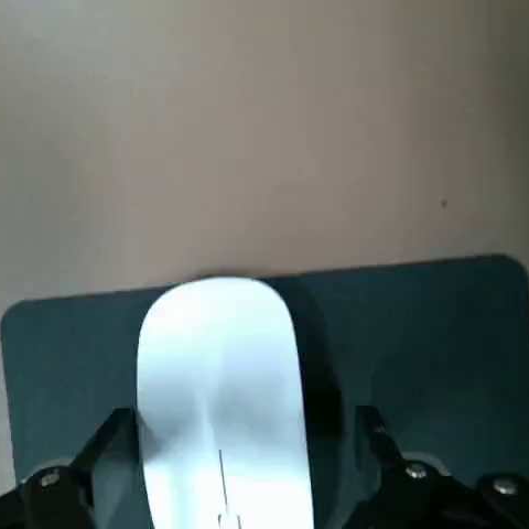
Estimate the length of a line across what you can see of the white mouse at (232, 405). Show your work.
Real size ≈ 5.6 cm
Opposite edges: (138, 415), (303, 399)
Apparent size = √((303 − 138)² + (415 − 399)²) = 166 px
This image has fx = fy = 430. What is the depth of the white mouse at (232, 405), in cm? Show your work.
Distance from the camera = focal length × real size / apparent size = 430 × 5.6 / 166 = 14.5 cm
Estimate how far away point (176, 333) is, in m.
0.145
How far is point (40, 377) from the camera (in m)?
0.173
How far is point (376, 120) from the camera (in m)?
0.163
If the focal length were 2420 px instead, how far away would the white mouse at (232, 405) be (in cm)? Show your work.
Distance from the camera = focal length × real size / apparent size = 2420 × 5.6 / 166 = 81.6 cm
